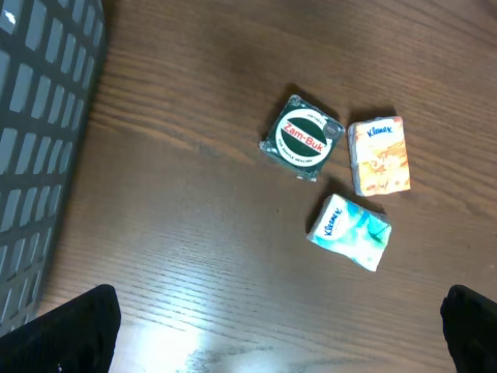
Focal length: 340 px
**I want to know the distance between the gripper fingertips and the small teal Kleenex pack @ 350,231.**
238 mm.

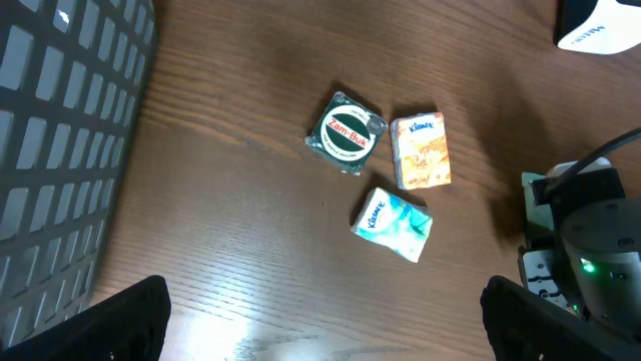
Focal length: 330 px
**I want to know the distance between the gripper fingertips and the grey lattice basket @ 76,43.**
190 mm.

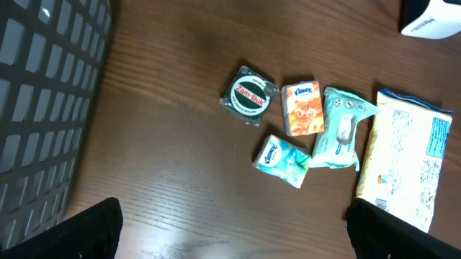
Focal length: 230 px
**I want to know the distance between the gripper fingertips and the long teal pack @ 348,108.**
299 mm.

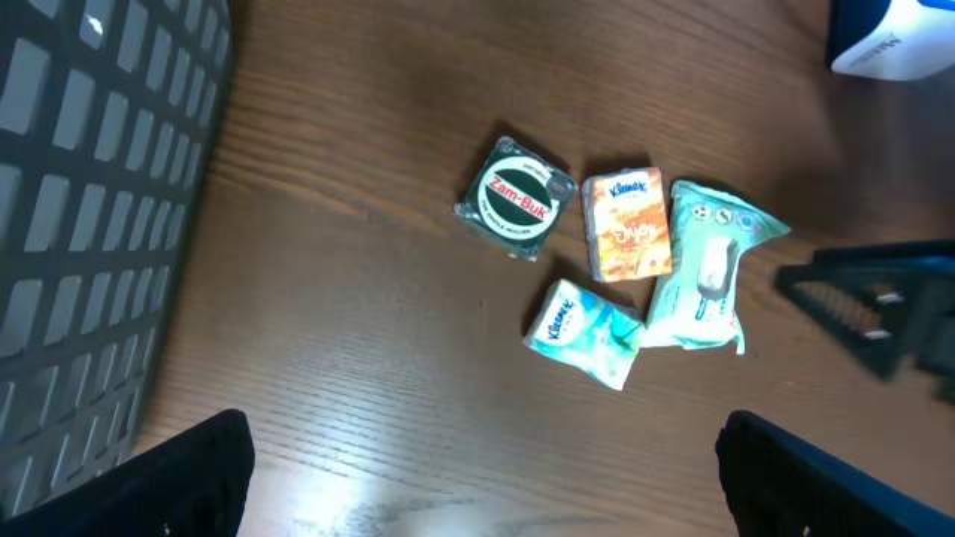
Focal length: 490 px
**I want to know the distance between the gripper fingertips and the orange Kleenex pack @ 624,209.**
264 mm.

